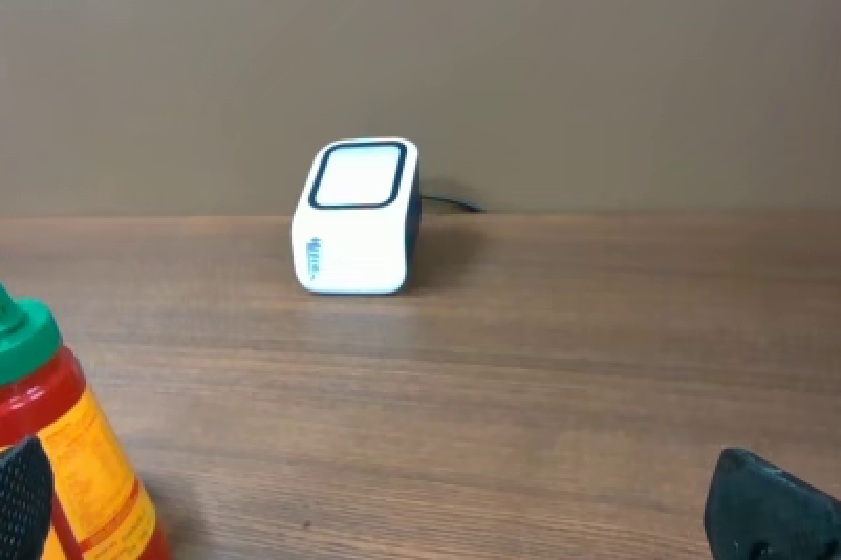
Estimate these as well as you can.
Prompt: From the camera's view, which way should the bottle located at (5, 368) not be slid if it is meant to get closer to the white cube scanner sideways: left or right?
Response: Left

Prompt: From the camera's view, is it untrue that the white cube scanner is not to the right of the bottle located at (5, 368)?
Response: Yes

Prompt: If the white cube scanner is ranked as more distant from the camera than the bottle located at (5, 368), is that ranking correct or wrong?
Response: Correct

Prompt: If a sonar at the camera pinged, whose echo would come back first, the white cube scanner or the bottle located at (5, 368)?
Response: The bottle

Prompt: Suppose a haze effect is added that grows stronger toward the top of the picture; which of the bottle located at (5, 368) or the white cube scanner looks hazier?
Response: The white cube scanner

